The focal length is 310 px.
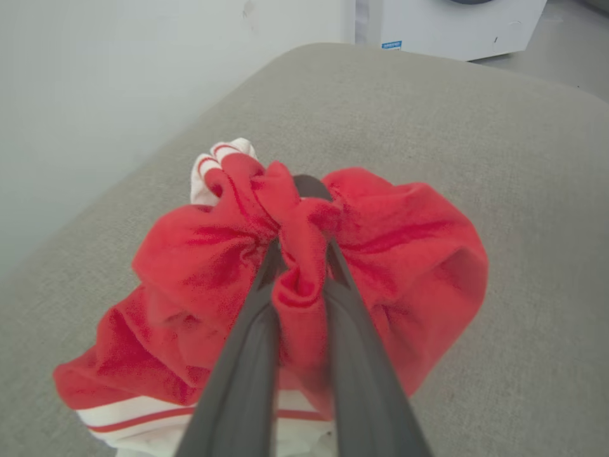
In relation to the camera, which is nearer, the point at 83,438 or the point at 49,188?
the point at 83,438

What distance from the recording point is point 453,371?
18.2cm

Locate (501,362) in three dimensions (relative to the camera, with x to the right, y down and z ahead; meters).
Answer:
(0.121, 0.083, 0.186)

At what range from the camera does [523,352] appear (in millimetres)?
189

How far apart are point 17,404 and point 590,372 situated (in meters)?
0.360

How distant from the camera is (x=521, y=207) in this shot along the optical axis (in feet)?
0.860

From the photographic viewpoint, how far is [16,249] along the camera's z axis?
1.347 ft

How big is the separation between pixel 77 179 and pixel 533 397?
549 millimetres

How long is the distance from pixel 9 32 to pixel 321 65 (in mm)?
373

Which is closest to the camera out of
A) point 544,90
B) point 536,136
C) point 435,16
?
point 536,136

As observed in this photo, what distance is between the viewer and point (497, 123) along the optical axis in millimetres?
344

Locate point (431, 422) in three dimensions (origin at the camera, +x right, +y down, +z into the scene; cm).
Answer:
(6.9, 10.6, 16.7)

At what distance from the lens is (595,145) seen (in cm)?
31.2

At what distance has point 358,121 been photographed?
0.360 meters

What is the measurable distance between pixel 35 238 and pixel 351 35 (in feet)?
2.749

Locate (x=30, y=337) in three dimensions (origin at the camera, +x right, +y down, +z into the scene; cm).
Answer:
(-19.5, 7.8, 22.4)

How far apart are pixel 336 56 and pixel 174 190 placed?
0.345 meters

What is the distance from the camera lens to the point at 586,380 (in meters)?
0.180

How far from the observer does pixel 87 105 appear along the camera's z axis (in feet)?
1.344

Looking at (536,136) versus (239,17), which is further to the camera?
(239,17)

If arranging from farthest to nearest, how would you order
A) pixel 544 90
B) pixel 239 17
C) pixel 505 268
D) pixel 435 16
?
1. pixel 435 16
2. pixel 239 17
3. pixel 544 90
4. pixel 505 268

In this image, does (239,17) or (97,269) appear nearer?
(97,269)

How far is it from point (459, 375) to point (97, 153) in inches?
19.97
